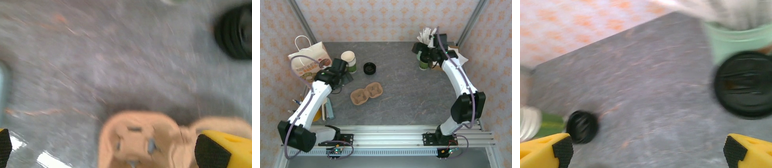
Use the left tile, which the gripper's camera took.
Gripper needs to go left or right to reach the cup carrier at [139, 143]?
My answer: right.
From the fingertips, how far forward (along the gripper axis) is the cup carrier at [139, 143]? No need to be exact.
0.13 meters from the fingertips.
